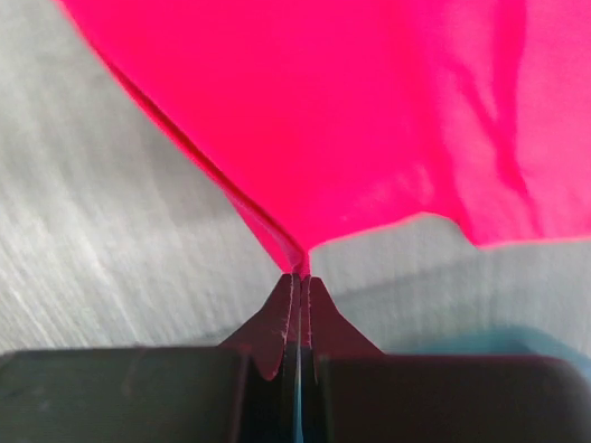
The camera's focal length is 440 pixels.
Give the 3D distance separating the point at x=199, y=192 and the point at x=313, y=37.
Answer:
The distance from the point at x=199, y=192 to the point at x=313, y=37 is 8.0 cm.
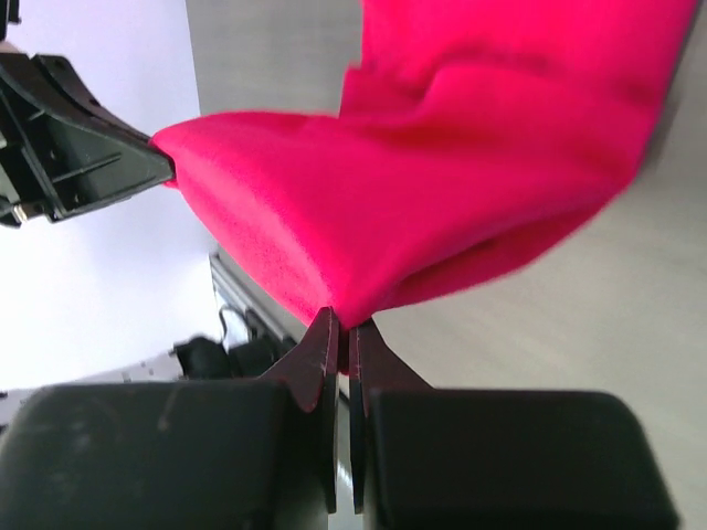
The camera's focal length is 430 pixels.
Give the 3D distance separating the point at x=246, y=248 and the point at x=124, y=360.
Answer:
The distance from the point at x=246, y=248 to the point at x=124, y=360 is 82.9 cm.
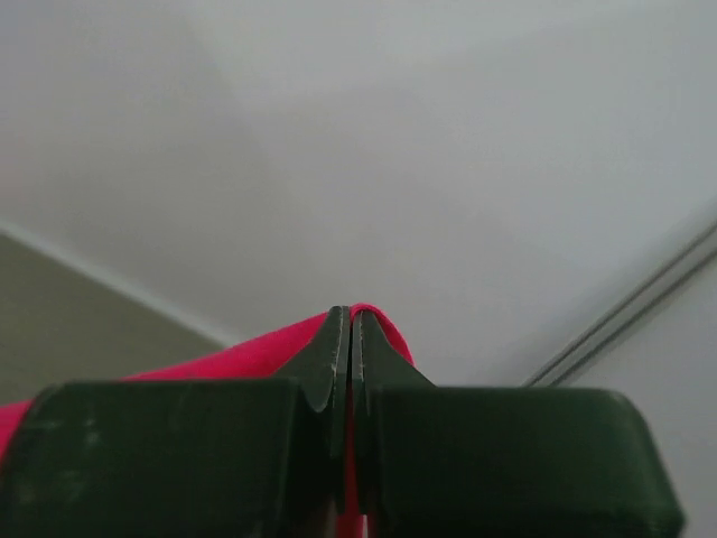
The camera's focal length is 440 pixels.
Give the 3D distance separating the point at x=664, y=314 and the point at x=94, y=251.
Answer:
The distance from the point at x=664, y=314 to the point at x=94, y=251 is 85.0 cm.
